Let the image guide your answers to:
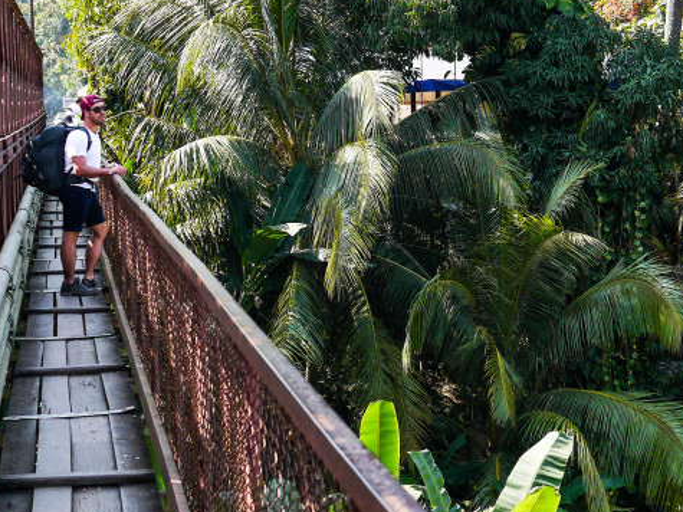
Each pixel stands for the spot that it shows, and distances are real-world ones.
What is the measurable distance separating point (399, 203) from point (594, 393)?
301 centimetres

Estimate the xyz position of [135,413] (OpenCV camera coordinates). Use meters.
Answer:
(-0.94, 0.72, 5.33)

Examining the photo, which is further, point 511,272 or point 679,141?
point 679,141

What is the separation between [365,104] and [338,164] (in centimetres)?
77

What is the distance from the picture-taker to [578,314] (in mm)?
11607

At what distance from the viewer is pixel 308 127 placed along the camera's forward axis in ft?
43.3

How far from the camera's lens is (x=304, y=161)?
12.7 metres

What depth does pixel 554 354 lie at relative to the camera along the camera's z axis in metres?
11.9

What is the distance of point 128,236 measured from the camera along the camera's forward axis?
628 cm

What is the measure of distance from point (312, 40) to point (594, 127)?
395 centimetres

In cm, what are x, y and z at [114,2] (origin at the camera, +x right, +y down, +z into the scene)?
(-333, -374, 1638)

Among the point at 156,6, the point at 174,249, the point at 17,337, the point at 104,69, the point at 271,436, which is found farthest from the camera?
the point at 104,69

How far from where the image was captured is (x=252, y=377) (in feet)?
8.81

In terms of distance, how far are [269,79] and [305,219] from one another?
71.8 inches

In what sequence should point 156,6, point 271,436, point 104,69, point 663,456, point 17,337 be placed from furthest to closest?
point 104,69
point 156,6
point 663,456
point 17,337
point 271,436

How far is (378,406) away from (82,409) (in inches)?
65.3

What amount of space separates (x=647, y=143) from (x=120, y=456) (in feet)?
37.5

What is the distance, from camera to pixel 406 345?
1094 centimetres

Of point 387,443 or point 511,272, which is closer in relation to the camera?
point 387,443

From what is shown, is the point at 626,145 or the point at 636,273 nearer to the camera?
the point at 636,273

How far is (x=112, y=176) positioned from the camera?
716 cm

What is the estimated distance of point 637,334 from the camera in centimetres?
1159

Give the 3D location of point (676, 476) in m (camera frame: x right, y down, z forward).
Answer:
(3.30, 2.17, 10.85)
